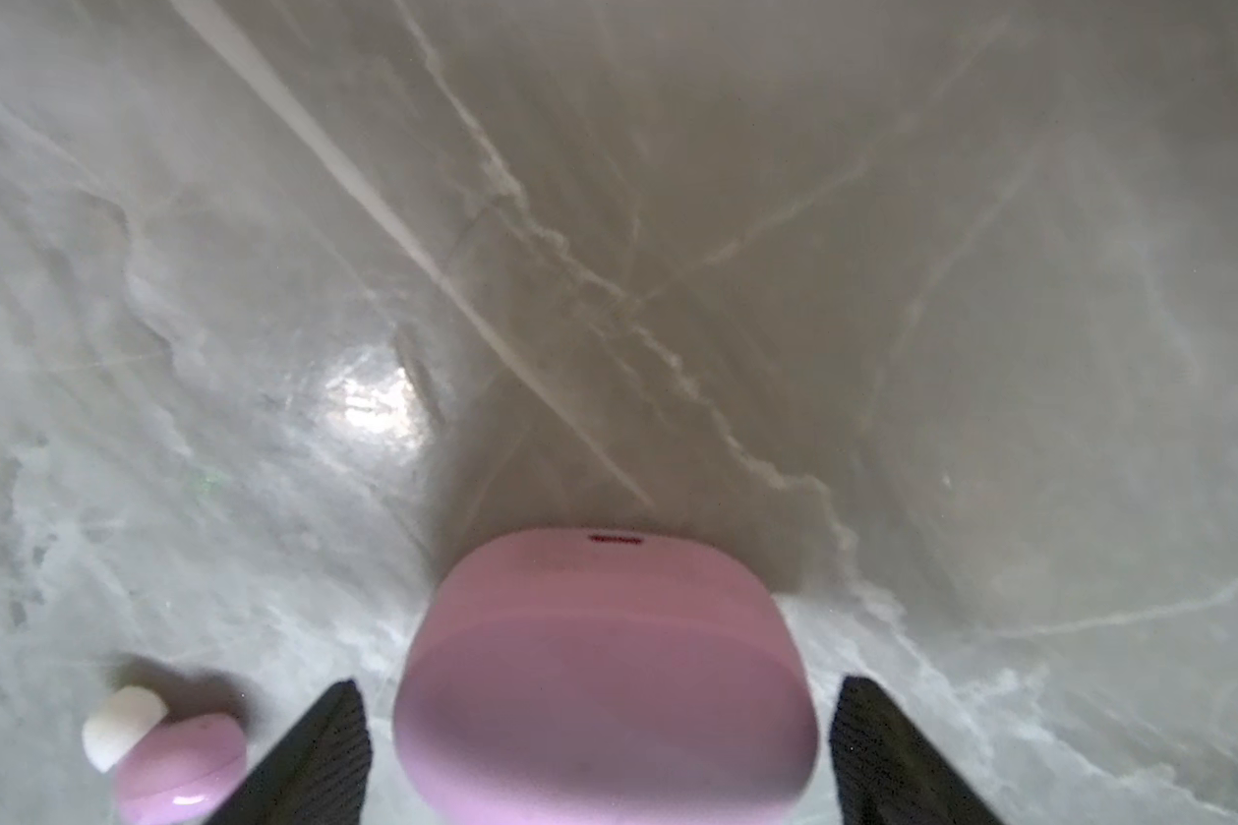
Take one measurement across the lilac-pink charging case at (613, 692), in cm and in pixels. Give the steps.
Actual size: about 5.5 cm
Endpoints: (402, 677), (812, 708)
Size in the image = sqrt((812 - 402)^2 + (708 - 677)^2) = 411 px
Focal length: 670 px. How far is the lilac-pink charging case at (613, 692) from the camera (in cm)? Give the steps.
Distance from the camera = focal length * actual size / size in the image = 670 * 5.5 / 411 = 9.0 cm
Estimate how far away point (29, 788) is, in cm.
13.0
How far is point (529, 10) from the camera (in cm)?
8.7
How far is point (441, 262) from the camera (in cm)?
9.7
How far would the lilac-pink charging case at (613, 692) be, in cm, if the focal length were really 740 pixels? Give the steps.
Distance from the camera = focal length * actual size / size in the image = 740 * 5.5 / 411 = 9.9 cm
